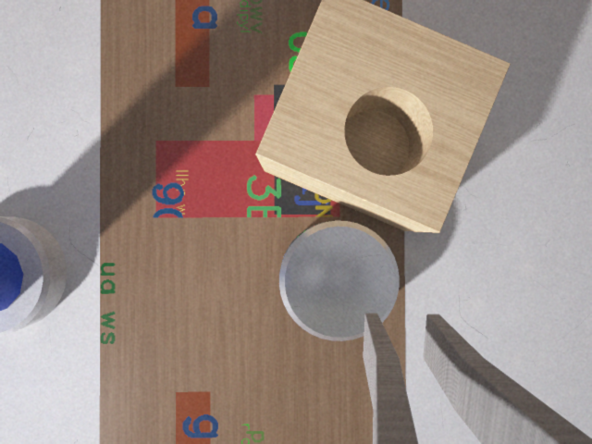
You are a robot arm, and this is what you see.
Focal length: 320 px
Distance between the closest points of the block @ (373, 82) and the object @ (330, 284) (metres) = 0.012
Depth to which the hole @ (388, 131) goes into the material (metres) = 0.040
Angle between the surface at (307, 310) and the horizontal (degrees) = 0
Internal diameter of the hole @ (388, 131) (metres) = 0.055
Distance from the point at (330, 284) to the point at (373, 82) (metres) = 0.133
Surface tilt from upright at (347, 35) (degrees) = 90
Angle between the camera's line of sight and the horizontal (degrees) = 89
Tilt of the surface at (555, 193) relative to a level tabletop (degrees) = 0
